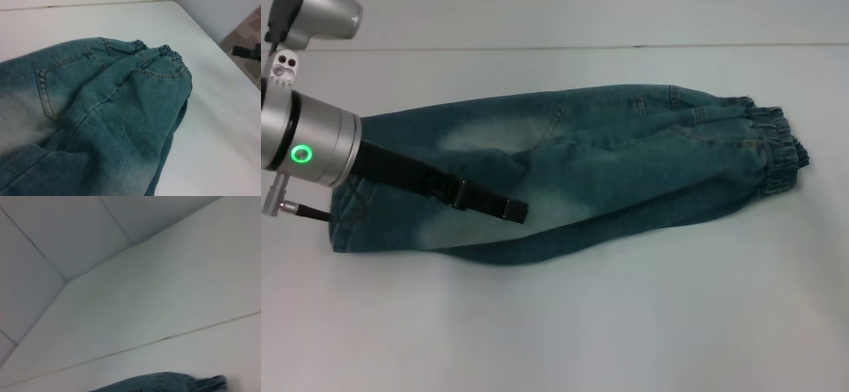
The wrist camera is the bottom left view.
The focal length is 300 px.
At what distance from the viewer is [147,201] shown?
3.302 ft

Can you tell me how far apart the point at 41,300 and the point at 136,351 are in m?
0.756

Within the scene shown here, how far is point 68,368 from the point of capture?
2.215ft

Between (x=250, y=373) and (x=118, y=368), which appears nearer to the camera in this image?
(x=250, y=373)

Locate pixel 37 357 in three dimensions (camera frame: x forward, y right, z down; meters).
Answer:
(0.862, -0.271, 0.184)

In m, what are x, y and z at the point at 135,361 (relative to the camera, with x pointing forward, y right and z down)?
(0.526, 0.009, 0.119)

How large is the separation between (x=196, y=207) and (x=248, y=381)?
735mm

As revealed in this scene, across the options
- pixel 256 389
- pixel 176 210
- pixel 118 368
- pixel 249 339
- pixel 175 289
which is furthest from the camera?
pixel 176 210

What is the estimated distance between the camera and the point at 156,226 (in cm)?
105.3

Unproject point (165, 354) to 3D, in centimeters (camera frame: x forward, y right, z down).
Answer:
(48.7, 5.6, 9.9)

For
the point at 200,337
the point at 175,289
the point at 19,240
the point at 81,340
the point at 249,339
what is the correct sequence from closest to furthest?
the point at 249,339 < the point at 200,337 < the point at 175,289 < the point at 81,340 < the point at 19,240

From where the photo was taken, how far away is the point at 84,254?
3.989ft

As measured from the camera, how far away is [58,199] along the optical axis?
1095 millimetres

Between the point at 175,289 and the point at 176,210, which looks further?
the point at 176,210

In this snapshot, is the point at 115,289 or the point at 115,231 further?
the point at 115,231

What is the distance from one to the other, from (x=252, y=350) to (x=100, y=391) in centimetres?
25.3

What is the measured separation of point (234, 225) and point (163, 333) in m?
0.340

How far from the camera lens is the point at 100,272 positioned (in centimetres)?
114.0

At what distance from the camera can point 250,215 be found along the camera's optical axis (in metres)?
0.694

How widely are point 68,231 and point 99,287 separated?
305 millimetres

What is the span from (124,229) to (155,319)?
58.1 centimetres

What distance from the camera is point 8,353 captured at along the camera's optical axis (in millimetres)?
1045

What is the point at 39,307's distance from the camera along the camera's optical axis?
3.904ft
